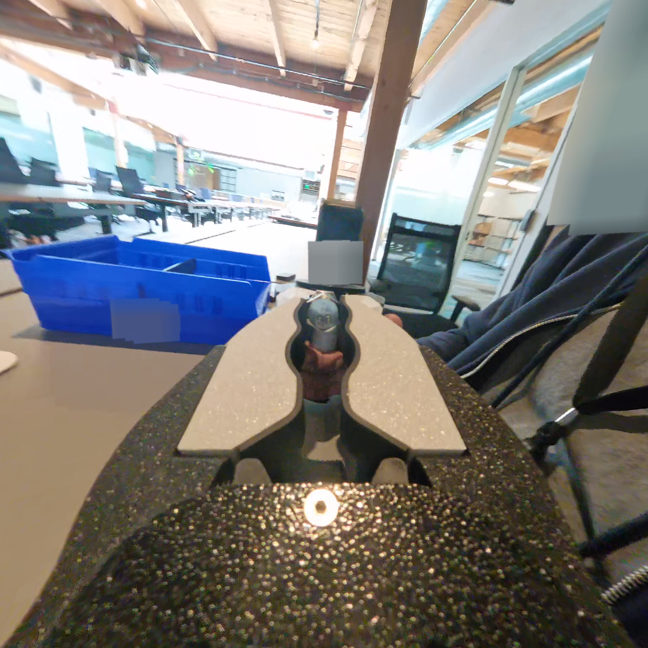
- How far is point (267, 504) located from point (529, 422)? I need it in metres.
- 0.256 m
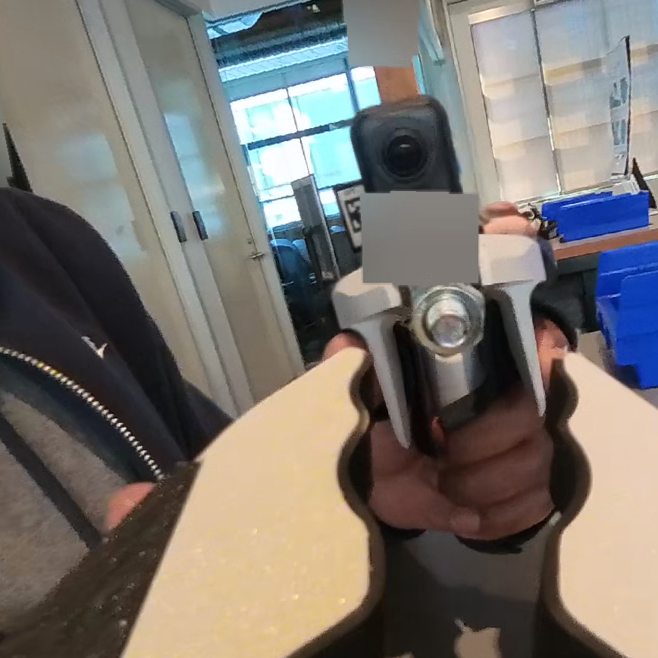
- How far is point (331, 623) located from point (597, 600)? I need it in metres.
- 0.032 m
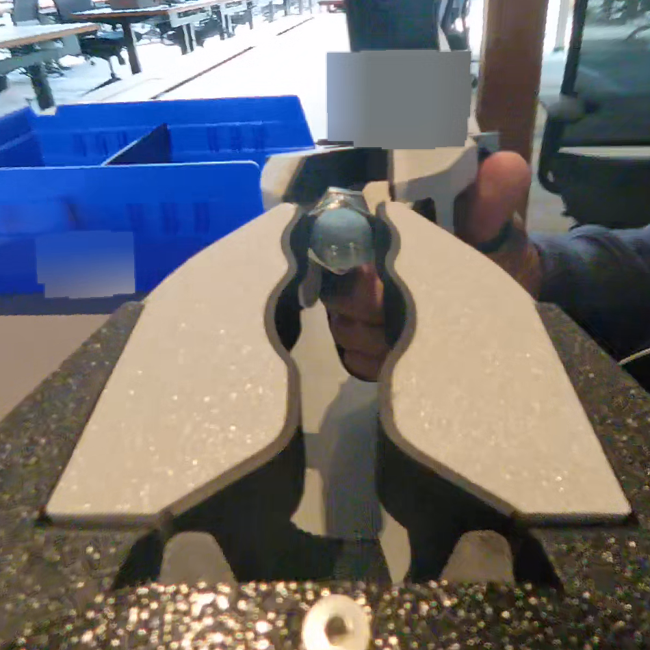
- How far is point (55, 48) located from point (510, 453)? I need it in metres.
- 3.378 m
